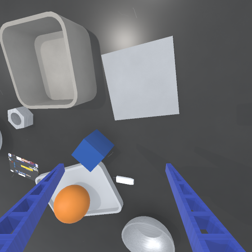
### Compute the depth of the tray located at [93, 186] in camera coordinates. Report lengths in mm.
About 308 millimeters.

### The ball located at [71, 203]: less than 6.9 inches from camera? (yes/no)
No.

